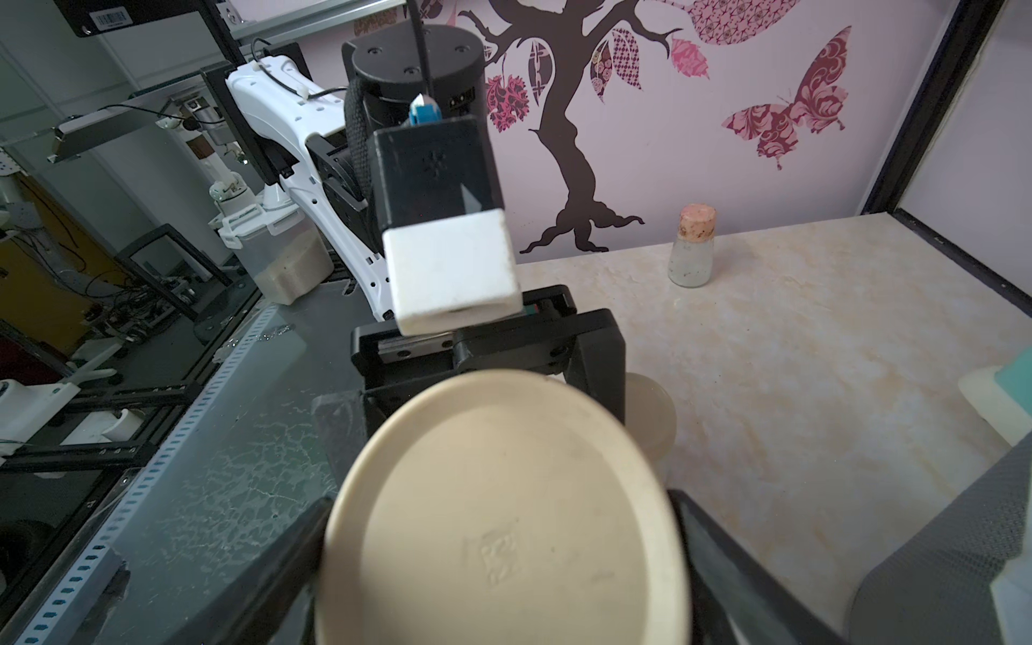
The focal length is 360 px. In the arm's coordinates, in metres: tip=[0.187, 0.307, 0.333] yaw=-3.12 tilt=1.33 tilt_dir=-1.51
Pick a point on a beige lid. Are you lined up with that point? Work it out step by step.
Beige lid: pixel (503, 529)
Spot straight below the gripper: (505, 516)
Gap right in the picture ≈ 0.002 m
Gap up in the picture ≈ -0.009 m
Picture right, in the arm's axes = (cos(yaw), sin(yaw)) = (cos(-3.12), sin(-3.12)) = (-1.000, -0.022)
Picture up, in the arm's axes = (-sin(yaw), cos(yaw)) = (0.022, -1.000)
Move = gap right × picture right + gap up × picture up = 0.002 × (-1.000, -0.022) + (-0.009) × (0.022, -1.000) = (-0.002, 0.009) m
New position = tip + move = (0.187, 0.307) + (-0.002, 0.009) = (0.185, 0.316) m
Distance to move = √((-0.002)² + 0.009²) = 0.009 m
Lined up (within 0.02 m)? 0.009 < 0.02, so yes
